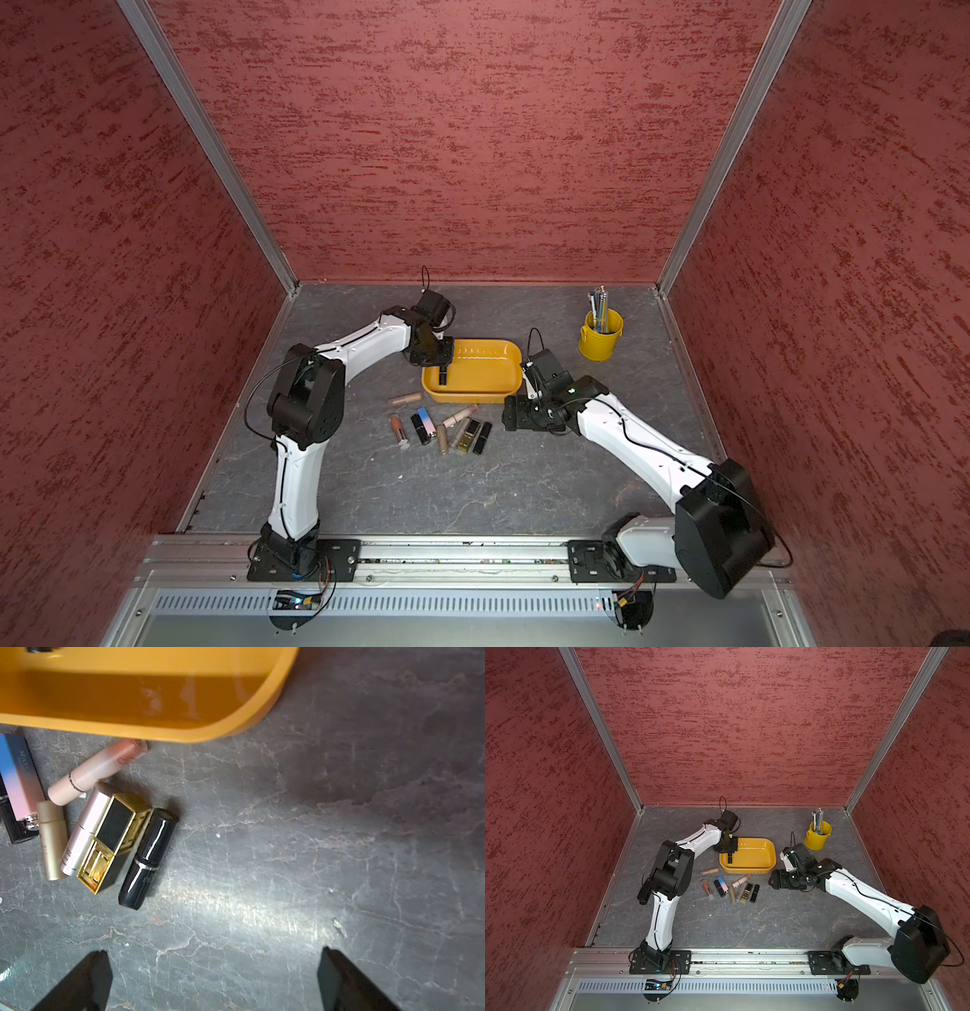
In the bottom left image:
the point at (161, 958) camera depth (cm) = 22.3
the point at (5, 842) z distance from camera (cm) = 24.4
estimated depth of the point at (84, 936) (cm) = 23.8
the point at (368, 839) distance to camera (cm) = 17.6
distance the point at (84, 936) to the point at (5, 842) (cm) = 12.1
depth of the point at (137, 650) (cm) = 18.3
